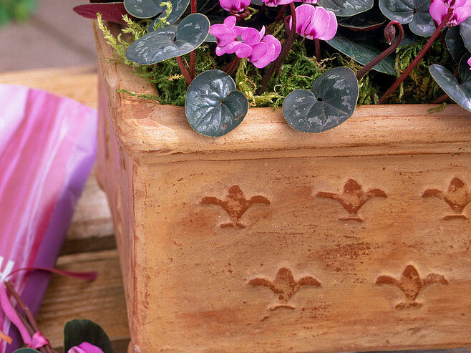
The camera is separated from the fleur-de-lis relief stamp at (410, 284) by six hundred fifty-three millimetres.
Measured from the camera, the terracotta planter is six hundred thirty-five millimetres away.
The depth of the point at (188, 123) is five hundred ninety-three millimetres.
